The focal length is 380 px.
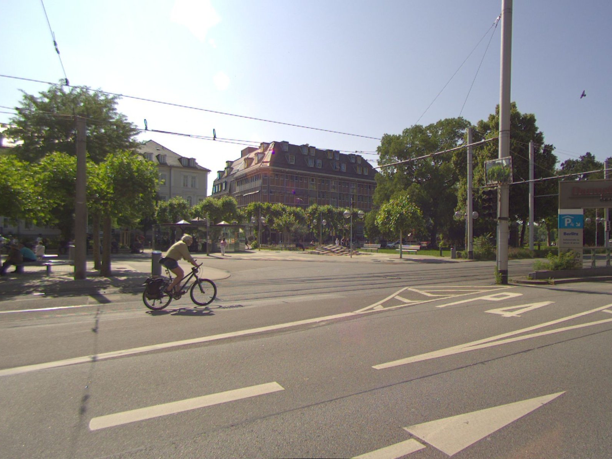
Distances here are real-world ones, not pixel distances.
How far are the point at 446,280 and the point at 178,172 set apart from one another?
210ft

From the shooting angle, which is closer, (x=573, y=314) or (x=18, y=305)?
(x=573, y=314)

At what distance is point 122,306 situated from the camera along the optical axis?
9.71 meters

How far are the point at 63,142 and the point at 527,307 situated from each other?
37681 millimetres

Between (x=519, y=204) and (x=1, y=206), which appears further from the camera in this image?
(x=519, y=204)

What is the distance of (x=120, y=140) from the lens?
36.7 meters

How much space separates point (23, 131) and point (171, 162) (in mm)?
37912

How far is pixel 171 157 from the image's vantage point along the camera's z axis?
7203 cm

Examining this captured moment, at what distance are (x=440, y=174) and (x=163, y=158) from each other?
48171 millimetres

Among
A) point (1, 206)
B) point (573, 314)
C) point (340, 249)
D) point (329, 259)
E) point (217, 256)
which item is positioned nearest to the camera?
point (573, 314)

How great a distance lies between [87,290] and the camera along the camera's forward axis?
12.5m

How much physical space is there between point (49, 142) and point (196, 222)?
48.1 feet

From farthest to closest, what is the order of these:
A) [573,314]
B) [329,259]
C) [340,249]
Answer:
[340,249] → [329,259] → [573,314]

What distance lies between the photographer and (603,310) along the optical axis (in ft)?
26.0

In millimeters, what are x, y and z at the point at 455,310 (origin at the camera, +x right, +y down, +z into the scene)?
(3265, 1691, 8130)

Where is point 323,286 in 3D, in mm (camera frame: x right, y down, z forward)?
(601, 1922, 13233)

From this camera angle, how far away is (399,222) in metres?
30.9

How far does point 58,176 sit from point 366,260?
63.5ft

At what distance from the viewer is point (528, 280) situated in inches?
551

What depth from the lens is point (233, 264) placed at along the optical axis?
22513mm

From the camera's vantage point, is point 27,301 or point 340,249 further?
point 340,249

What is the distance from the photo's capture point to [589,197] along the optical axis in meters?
16.0

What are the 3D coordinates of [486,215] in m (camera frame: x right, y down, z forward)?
(6.68, -0.48, 13.75)
